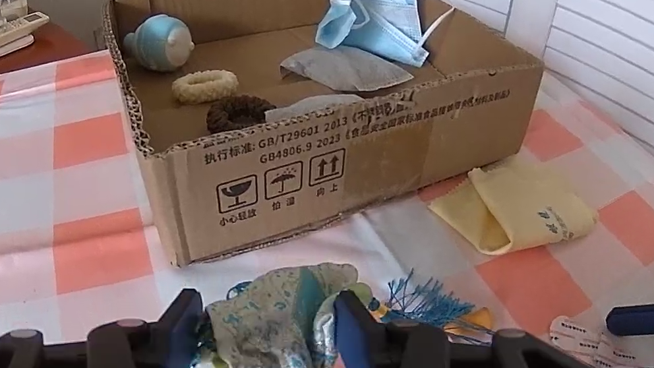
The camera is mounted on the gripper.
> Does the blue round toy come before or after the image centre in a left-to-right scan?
before
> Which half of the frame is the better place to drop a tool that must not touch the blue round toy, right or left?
right
